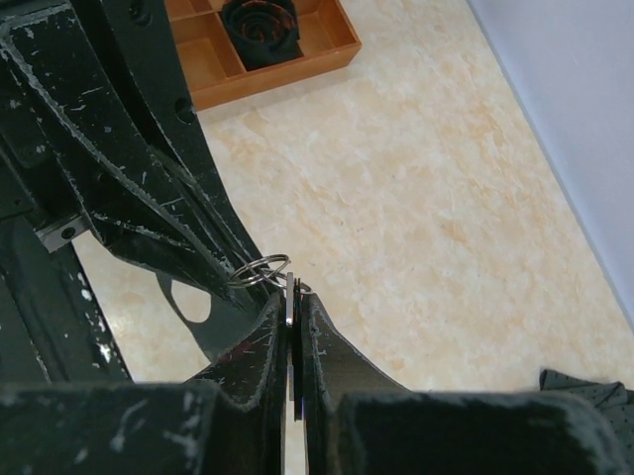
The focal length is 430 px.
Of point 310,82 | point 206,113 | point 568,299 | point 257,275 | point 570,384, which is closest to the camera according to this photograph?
point 257,275

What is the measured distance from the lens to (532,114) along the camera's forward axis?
0.739 meters

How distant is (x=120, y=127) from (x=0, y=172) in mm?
361

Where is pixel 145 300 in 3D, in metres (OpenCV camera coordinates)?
(-0.179, 0.066, 0.441)

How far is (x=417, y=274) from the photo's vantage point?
57.6 cm

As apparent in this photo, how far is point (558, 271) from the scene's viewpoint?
679 millimetres

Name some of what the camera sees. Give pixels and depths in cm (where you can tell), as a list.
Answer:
- flat key (291,310): 12.3 cm
- rings (265,262)

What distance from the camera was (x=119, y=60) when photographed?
13.8 cm

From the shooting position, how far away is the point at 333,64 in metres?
0.576

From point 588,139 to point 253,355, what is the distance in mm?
778

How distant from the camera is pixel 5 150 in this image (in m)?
0.149

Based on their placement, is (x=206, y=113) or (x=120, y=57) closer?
(x=120, y=57)

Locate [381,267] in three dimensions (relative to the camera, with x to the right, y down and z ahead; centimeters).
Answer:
(8.3, 3.9, 55.8)

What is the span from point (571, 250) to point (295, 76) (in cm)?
52.0

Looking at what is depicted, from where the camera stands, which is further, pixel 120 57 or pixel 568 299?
pixel 568 299

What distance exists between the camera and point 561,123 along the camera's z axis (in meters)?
0.720

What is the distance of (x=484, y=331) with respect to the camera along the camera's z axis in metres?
0.598
